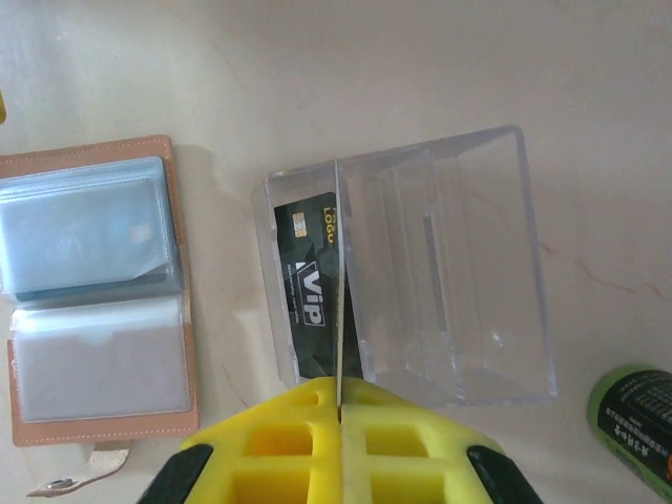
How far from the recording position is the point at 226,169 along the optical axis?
0.219 metres

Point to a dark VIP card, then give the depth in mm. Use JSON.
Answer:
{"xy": [308, 284], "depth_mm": 189}

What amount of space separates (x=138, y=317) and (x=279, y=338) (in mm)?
75

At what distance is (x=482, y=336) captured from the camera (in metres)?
0.213

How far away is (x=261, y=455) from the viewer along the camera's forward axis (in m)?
0.071

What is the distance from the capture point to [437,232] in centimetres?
21.2

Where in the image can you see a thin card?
(339, 263)

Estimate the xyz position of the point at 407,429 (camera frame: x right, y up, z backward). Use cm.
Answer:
(1.3, -3.1, -7.1)

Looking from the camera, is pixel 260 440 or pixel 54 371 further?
pixel 54 371

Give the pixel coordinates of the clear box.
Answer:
(441, 273)

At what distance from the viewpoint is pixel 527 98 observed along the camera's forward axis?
206mm

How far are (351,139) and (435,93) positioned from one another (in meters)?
0.048

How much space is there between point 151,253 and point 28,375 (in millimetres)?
97

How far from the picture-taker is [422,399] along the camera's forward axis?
0.208 metres

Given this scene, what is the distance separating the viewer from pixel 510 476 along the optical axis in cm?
5.6

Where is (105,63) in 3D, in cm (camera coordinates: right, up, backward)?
(-12.4, 10.2, -22.1)

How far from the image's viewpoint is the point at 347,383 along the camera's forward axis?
0.086 metres

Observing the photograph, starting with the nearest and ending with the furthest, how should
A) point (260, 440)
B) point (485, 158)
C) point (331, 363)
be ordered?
point (260, 440)
point (331, 363)
point (485, 158)

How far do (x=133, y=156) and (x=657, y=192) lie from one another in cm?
26.8

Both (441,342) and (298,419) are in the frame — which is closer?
(298,419)
